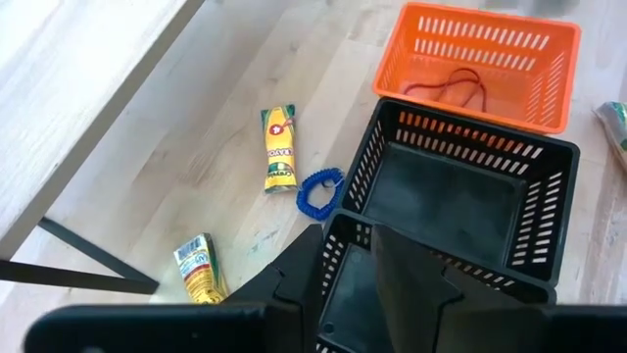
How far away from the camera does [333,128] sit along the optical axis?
1.099 feet

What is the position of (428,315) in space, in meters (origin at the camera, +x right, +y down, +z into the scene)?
(0.023, 0.027, 0.064)

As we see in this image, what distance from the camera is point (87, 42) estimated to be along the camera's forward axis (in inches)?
8.69

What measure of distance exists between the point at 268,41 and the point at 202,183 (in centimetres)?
19.8

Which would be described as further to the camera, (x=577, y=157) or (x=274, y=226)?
(x=274, y=226)

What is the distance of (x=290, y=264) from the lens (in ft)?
0.24

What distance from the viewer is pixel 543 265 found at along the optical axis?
0.22 m

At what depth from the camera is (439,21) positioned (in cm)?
31.3

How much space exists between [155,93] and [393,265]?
402 millimetres

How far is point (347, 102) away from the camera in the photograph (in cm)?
34.5

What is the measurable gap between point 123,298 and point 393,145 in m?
0.30

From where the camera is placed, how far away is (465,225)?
276 mm

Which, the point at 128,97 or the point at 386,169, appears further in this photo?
the point at 386,169

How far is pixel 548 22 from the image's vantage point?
0.906 feet

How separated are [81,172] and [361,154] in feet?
1.07

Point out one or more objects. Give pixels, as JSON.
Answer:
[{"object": "orange mesh basket", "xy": [481, 60]}]

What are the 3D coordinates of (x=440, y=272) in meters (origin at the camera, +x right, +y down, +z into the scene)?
(0.028, 0.021, 0.070)

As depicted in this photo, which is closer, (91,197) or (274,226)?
(274,226)
